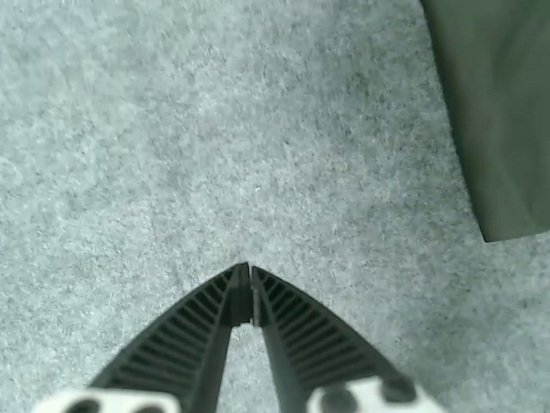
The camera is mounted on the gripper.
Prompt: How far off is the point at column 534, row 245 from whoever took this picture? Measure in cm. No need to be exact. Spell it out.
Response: Twenty-four centimetres.

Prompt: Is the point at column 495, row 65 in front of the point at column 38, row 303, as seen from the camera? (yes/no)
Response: Yes.

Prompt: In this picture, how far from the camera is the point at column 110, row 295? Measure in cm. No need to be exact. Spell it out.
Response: Twenty-seven centimetres.

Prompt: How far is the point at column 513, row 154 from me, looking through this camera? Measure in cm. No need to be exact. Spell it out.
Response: Twenty-four centimetres.

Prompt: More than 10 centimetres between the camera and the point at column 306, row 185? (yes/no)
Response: Yes.

